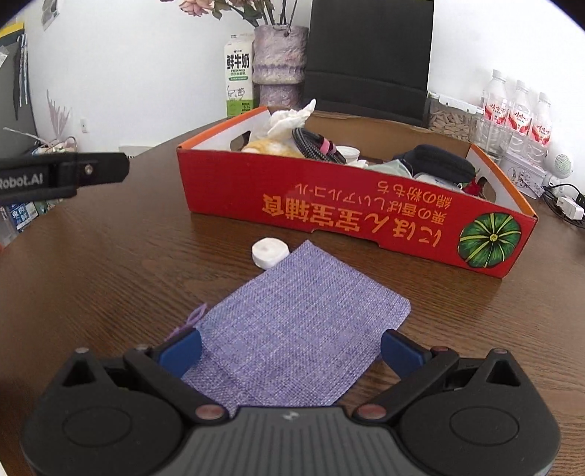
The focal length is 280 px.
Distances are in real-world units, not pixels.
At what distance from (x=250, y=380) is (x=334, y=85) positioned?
556mm

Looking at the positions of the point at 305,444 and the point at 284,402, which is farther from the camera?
the point at 284,402

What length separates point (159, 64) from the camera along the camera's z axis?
0.758m

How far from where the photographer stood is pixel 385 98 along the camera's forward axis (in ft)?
1.560

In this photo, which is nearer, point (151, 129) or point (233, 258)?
point (233, 258)

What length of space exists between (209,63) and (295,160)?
0.735m

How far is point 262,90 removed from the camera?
1.938ft

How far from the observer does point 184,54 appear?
2.314ft

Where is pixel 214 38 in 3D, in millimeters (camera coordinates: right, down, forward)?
(-228, -603, 640)

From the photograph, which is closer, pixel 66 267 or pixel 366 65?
pixel 66 267

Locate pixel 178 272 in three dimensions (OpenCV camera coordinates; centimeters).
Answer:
(-9.1, 2.6, 20.4)

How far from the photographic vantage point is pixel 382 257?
0.223m

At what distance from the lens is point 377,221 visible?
0.215m

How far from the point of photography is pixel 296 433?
0.045m

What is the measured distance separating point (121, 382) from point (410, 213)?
0.688ft

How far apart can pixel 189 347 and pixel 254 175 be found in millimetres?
152

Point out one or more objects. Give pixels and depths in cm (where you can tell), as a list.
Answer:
- wooden table [105, 279]: 19.5 cm
- dark blue zip case [438, 165]: 24.1 cm
- coiled braided cable [317, 144]
- purple woven pouch [291, 324]: 16.1 cm
- small white round cap [270, 252]: 20.9 cm
- red cardboard box [350, 217]: 22.0 cm

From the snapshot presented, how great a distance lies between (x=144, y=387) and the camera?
64 mm
